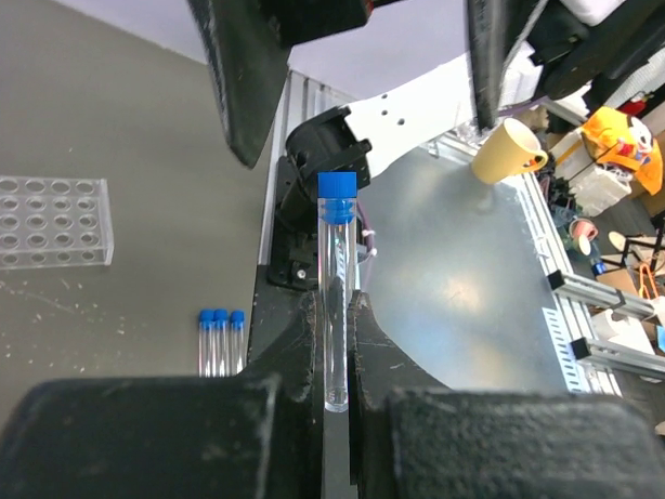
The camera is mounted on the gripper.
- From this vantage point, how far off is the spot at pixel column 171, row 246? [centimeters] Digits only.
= 43.6
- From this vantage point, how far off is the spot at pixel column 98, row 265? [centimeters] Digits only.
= 39.0
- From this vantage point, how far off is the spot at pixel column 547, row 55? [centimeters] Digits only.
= 39.2
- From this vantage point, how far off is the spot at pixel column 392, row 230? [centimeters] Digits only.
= 61.4
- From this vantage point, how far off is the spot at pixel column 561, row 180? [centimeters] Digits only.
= 305.2
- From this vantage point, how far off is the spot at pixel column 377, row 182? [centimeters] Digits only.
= 65.9
